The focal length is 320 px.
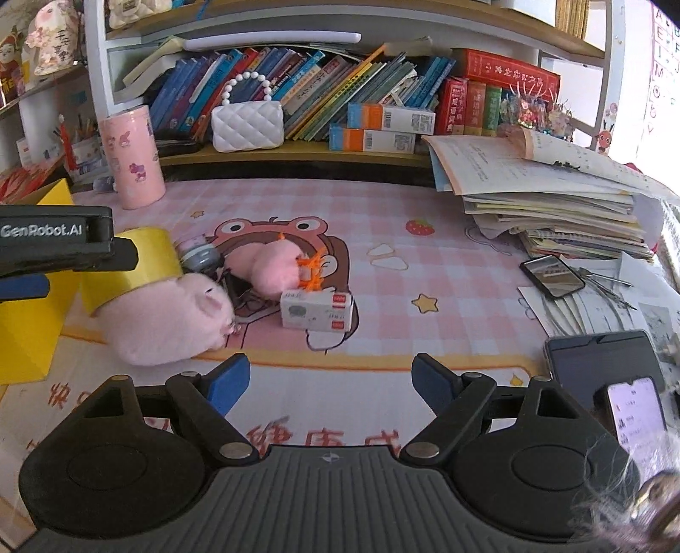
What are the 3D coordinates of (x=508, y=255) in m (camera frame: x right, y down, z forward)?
(0.223, -0.034, 0.348)

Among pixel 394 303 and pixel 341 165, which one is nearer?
pixel 394 303

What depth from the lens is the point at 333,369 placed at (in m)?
0.233

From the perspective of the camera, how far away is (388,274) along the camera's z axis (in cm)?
31.9

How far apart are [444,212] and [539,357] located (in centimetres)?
25.6

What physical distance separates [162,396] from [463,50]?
0.673 meters

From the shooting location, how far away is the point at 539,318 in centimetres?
26.7

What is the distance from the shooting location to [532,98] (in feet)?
1.334

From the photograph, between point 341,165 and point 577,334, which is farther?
point 341,165

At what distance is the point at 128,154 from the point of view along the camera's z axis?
38.8 centimetres

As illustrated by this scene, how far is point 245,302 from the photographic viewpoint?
282mm

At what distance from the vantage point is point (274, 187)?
1.581 ft

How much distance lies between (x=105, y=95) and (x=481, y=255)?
0.689 meters

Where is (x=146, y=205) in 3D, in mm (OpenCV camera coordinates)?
(-301, -128, 451)

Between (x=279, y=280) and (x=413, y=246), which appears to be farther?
(x=413, y=246)

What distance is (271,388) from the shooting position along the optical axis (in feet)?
0.718

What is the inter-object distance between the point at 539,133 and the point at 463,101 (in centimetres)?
24.2

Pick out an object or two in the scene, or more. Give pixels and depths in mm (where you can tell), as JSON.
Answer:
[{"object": "tape", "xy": [144, 264], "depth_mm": 199}, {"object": "larger plush", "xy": [165, 326], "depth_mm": 200}, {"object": "small white carton", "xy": [316, 313], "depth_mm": 250}, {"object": "bench", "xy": [382, 157], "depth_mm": 495}, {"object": "phone", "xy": [635, 419]}]
